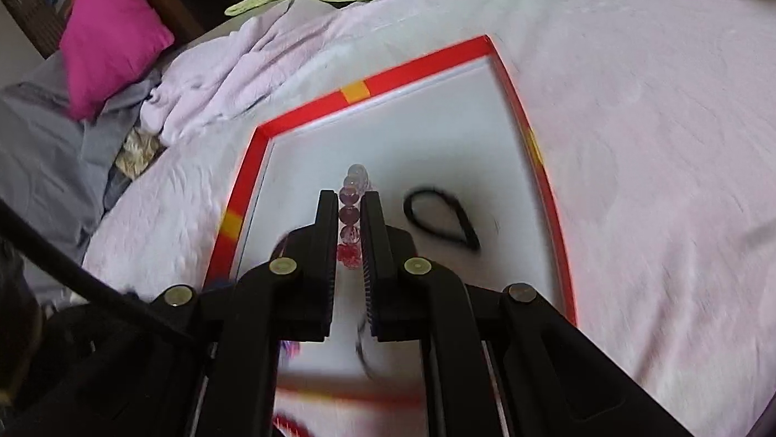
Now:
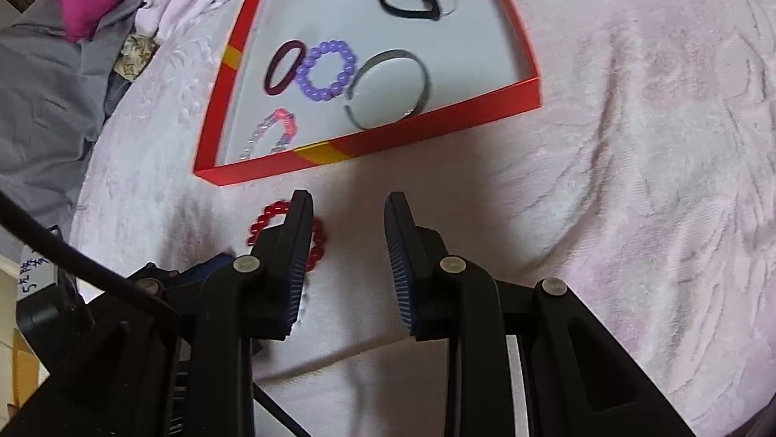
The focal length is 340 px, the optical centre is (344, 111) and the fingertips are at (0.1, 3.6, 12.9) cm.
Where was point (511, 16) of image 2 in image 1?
[559, 253]
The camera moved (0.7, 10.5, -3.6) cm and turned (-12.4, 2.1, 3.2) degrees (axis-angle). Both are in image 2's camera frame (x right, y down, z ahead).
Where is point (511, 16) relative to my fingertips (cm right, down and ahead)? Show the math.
In image 1: (559, 253)
Lens distortion: too large to triangulate
Depth by eye: about 19.1 cm
Right of the camera: about 10.6 cm
Down from the camera: about -6.0 cm
Offset = (right, down, depth) - fingertips = (10.6, -6.0, 19.1) - (0.1, 3.6, 12.9) = (10.5, -9.6, 6.2) cm
Is that point where the fingertips would close? no
